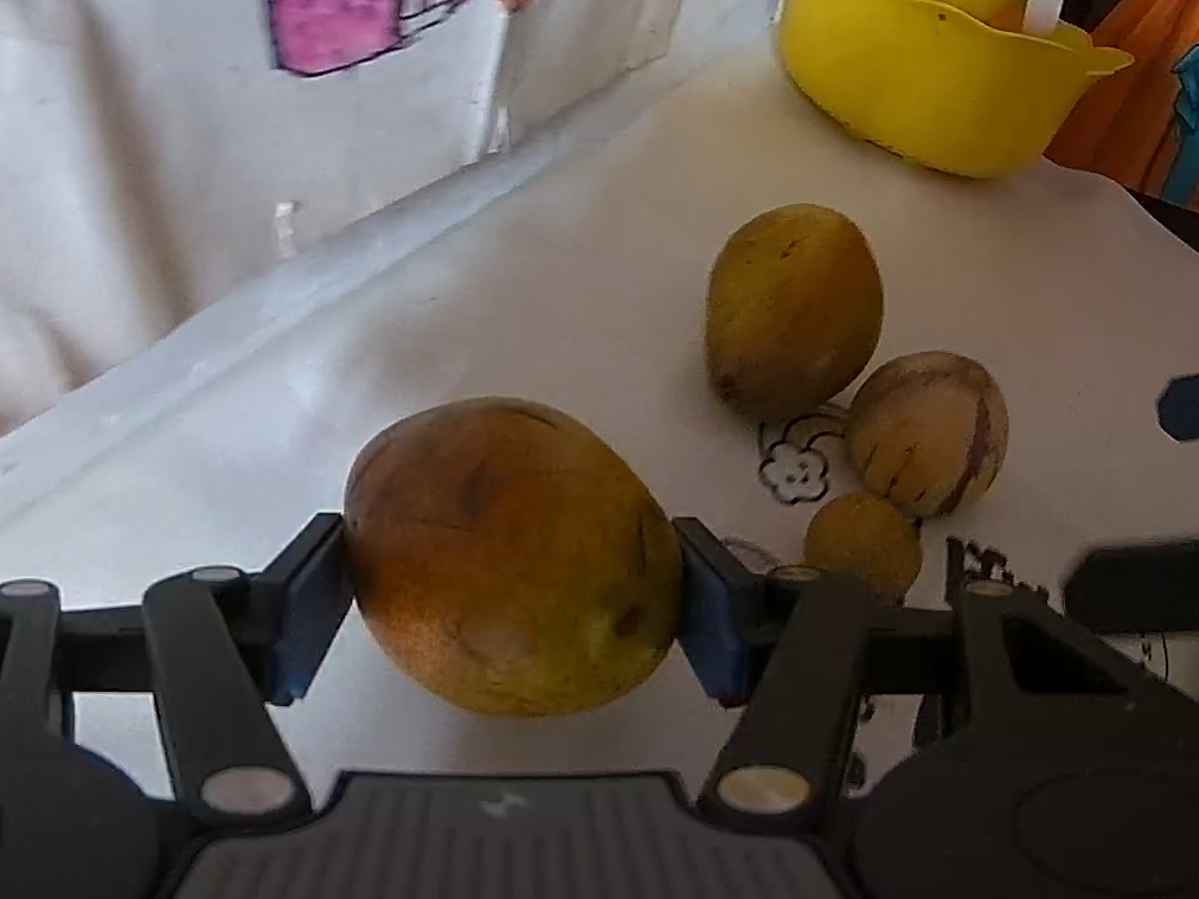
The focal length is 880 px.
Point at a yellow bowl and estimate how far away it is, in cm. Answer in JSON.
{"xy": [955, 91], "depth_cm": 37.6}
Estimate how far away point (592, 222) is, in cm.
31.4
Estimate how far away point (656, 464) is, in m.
0.227
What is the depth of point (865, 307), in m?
0.235
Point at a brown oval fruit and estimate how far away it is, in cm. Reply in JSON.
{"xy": [513, 563], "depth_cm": 11.5}
